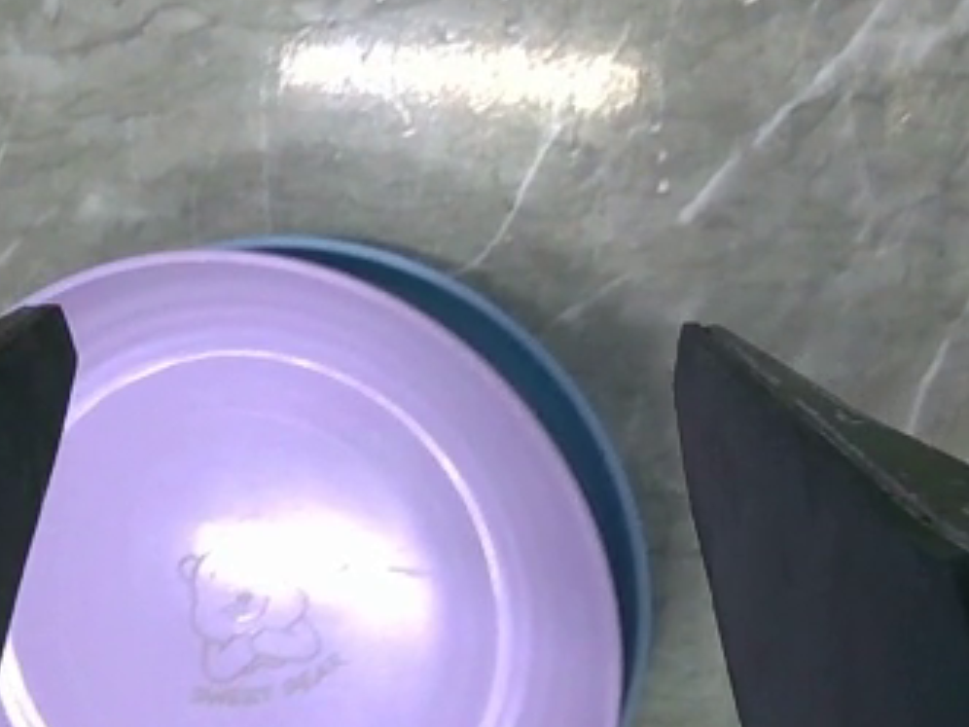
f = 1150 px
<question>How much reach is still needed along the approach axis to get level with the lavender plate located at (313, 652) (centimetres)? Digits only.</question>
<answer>2.0</answer>
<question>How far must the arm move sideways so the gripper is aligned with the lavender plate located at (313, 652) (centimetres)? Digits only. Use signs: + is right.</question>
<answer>-2.2</answer>
